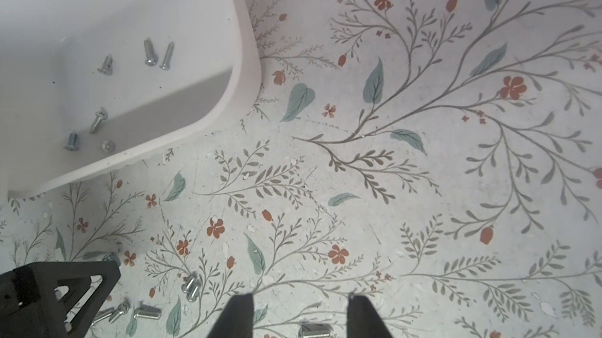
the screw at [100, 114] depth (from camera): 0.30 m.
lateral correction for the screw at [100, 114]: Left.
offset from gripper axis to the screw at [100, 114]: Left 0.19 m; down 0.03 m.
